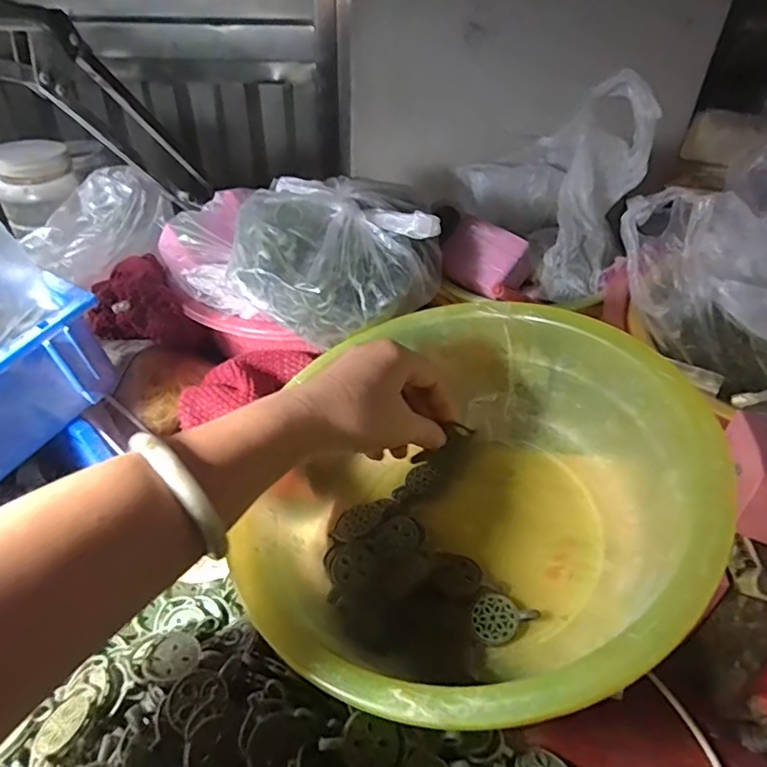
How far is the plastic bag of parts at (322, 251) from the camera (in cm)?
42.4
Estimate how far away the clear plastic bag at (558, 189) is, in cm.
50.8
